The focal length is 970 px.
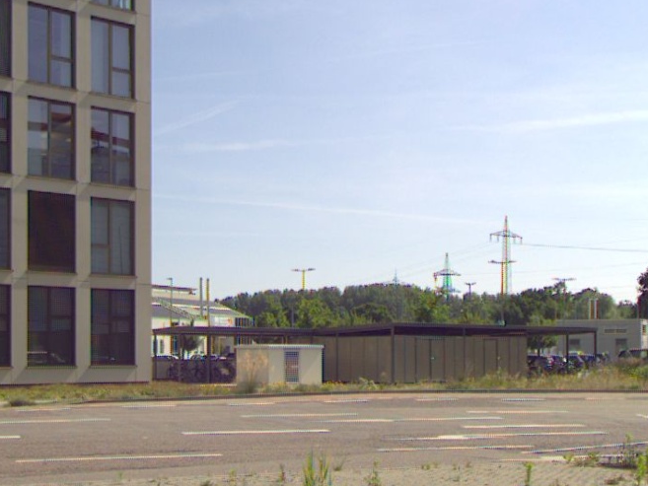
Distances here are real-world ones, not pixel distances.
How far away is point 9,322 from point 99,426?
2129 centimetres

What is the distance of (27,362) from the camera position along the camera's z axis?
3597 cm

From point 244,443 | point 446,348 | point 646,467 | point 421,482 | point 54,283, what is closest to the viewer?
point 421,482

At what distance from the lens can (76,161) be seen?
38106mm

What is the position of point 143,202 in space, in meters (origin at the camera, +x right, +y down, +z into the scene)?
(-7.56, -1.59, 40.05)

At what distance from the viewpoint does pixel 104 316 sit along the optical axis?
127ft

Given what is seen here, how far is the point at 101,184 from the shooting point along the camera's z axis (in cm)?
3884

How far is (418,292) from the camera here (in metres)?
70.2

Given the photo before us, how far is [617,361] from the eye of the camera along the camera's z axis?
151 feet

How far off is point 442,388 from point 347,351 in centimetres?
1838

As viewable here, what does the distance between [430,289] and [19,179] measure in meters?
39.7

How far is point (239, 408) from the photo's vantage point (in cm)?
2034

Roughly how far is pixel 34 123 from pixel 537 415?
81.3 ft

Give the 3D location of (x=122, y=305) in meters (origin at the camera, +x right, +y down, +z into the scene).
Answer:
(-8.31, 2.45, 39.19)

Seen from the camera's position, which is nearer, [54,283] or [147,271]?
[54,283]

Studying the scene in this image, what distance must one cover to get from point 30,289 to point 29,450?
2553 centimetres

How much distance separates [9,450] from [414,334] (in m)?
35.0

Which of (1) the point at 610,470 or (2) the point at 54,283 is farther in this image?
(2) the point at 54,283

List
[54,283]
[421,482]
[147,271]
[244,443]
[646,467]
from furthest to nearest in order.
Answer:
[147,271] → [54,283] → [244,443] → [646,467] → [421,482]

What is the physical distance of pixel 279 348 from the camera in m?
42.4

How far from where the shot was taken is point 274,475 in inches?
334

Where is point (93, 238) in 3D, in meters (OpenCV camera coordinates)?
(-9.40, -0.19, 38.83)

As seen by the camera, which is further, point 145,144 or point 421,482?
point 145,144
